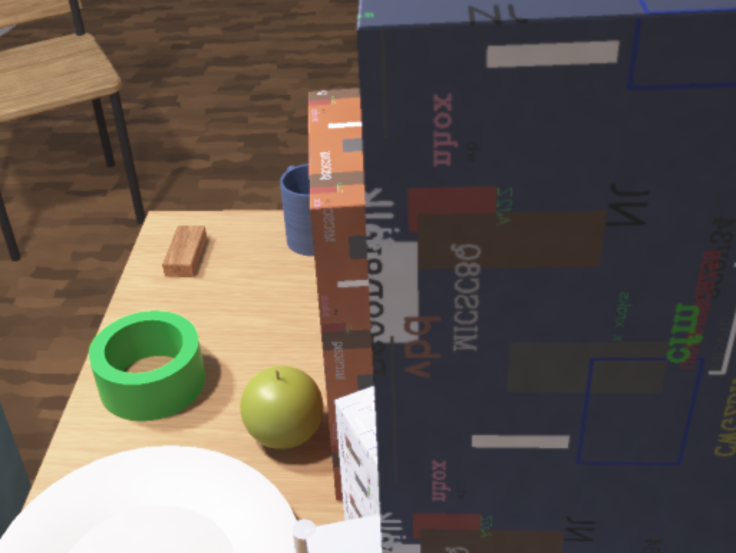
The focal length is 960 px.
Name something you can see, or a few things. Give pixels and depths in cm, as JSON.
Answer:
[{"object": "block", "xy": [184, 252], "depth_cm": 106.9}]

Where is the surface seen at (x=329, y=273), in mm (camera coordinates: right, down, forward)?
(-27, -2, 663)

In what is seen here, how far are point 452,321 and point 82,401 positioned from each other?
66.8 cm

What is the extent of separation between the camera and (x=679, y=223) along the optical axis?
0.30 m

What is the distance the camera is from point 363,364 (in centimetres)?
71.6

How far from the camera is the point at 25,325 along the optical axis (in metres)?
2.47

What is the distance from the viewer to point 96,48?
2736 mm

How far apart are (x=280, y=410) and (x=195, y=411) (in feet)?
0.40

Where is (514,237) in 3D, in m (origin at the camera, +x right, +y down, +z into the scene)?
(0.045, -0.012, 0.305)

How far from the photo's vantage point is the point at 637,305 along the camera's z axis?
0.32 m

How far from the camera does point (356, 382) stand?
0.73 meters

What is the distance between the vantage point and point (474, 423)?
1.169 ft

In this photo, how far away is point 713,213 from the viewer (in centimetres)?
29.8
